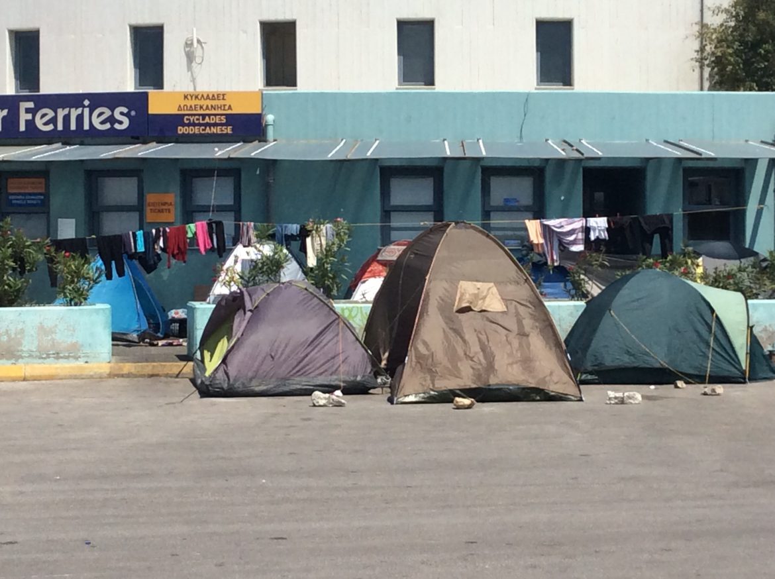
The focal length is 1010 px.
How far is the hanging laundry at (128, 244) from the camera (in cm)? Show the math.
Endpoints: (127, 232), (131, 254)
Physical size ≈ 36.0 cm
Size in pixels = √((131 - 127)² + (254 - 232)²) = 22 px
Distance = focal length × physical size / size in pixels = 1010 × 36.0 / 22 = 1652.7 cm
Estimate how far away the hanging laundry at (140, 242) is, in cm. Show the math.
Endpoints: (138, 230), (141, 252)
Physical size ≈ 35.8 cm
Size in pixels = √((141 - 138)² + (252 - 230)²) = 22 px
Distance = focal length × physical size / size in pixels = 1010 × 35.8 / 22 = 1643.5 cm
